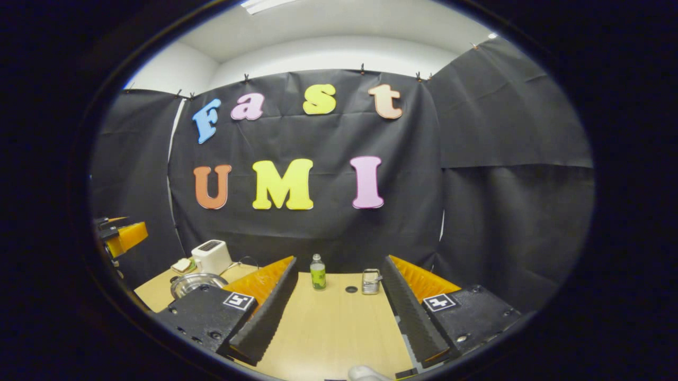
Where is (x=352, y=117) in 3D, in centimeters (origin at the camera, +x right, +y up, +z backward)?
(6.9, 49.2, -86.8)

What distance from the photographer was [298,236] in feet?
2.97

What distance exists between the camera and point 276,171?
0.90 m

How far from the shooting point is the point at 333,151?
894 millimetres

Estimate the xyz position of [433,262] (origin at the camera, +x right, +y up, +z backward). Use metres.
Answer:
(0.591, -0.485, -0.887)

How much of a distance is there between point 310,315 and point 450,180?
0.98 metres

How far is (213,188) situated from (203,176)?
131mm

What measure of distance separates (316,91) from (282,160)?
21.01 inches

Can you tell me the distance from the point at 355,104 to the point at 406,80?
1.487 feet

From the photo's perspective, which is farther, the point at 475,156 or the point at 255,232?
the point at 255,232

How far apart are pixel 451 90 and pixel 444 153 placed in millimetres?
466

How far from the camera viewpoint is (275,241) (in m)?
0.90

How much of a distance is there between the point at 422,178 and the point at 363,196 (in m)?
0.36

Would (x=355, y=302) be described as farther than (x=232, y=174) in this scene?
No

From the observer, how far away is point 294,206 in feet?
2.98

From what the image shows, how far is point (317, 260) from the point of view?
0.63 meters

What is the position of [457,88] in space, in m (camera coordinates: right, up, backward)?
(0.669, 0.692, -0.606)

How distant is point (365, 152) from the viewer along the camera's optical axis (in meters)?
0.89

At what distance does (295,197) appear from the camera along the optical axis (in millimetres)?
907

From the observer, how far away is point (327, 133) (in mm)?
888

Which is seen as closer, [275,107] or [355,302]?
[355,302]
